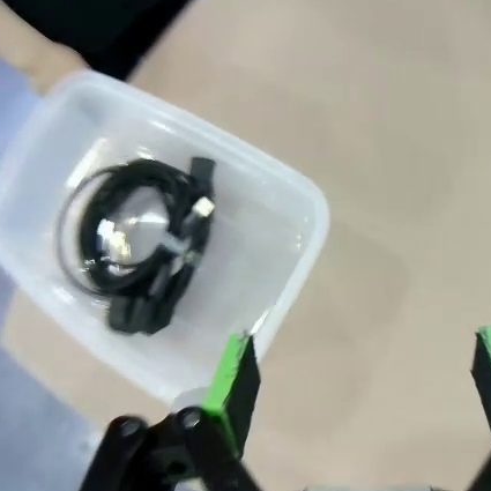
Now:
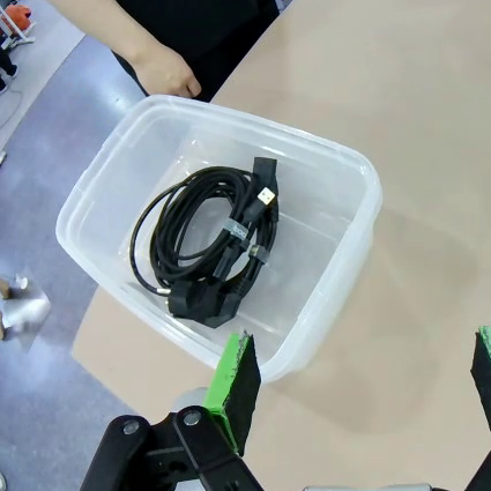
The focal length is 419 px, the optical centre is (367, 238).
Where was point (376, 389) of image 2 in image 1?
[307, 399]
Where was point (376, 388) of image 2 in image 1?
[307, 398]
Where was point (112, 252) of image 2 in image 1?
[36, 240]
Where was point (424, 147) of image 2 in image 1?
[368, 150]
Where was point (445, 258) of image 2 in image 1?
[379, 274]
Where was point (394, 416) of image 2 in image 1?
[324, 425]
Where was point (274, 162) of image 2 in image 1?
[212, 164]
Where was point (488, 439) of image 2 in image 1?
[409, 448]
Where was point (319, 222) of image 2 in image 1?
[254, 225]
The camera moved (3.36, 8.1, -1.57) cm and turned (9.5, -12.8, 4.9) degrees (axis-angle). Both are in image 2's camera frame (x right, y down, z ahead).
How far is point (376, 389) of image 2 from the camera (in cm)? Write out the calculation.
In image 1: (307, 399)
Lens distortion: too large to triangulate
Estimated depth ≈ 37.9 cm
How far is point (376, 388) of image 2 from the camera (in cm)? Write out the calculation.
In image 1: (307, 398)
Lens distortion: too large to triangulate
Estimated depth ≈ 37.9 cm
